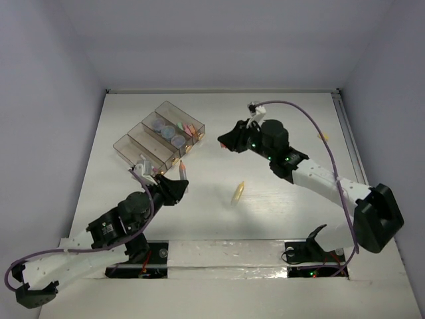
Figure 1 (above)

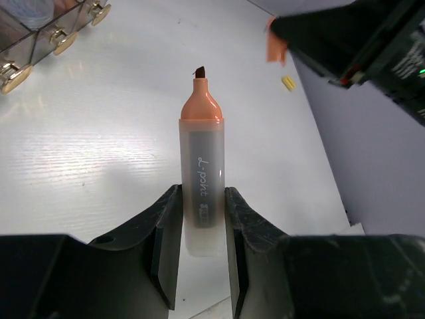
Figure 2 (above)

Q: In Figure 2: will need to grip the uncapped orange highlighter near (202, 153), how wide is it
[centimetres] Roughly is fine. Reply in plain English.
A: Something like 2 centimeters.
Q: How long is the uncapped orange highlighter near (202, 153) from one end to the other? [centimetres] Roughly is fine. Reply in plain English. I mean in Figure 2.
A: Estimated 10 centimeters.
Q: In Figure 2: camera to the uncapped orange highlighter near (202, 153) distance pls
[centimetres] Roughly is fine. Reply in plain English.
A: The depth is 13 centimeters.
